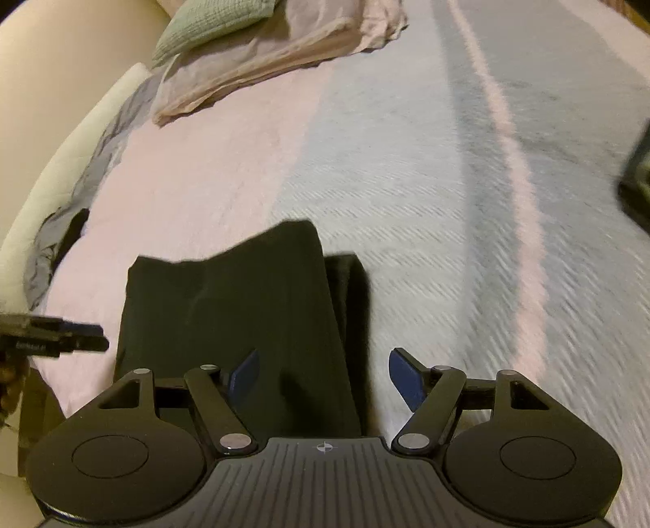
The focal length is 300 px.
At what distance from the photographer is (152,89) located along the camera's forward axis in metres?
1.04

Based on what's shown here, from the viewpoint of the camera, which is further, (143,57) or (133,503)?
(143,57)

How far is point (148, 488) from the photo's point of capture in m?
0.04

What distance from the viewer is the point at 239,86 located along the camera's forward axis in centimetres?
62.6

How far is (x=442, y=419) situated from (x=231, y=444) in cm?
5.0

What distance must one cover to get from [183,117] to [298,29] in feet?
1.46

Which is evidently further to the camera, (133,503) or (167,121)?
(167,121)

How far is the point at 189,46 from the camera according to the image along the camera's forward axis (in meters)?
0.58

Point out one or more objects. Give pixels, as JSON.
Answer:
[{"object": "pants", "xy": [228, 309]}]

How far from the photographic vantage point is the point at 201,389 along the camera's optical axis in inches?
3.19

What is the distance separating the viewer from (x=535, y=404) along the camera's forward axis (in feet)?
0.22

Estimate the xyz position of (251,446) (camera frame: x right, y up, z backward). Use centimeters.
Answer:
(-1.4, -3.5, -5.8)

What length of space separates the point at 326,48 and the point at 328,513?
691 millimetres

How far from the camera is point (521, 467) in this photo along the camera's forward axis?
4.3 cm

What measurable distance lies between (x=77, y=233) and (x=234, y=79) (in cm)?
72.8

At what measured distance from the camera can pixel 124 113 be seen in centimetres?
104.5

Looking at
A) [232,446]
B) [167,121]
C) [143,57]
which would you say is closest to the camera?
[232,446]

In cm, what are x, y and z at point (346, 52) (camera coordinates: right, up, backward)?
(6.3, 46.7, -49.0)
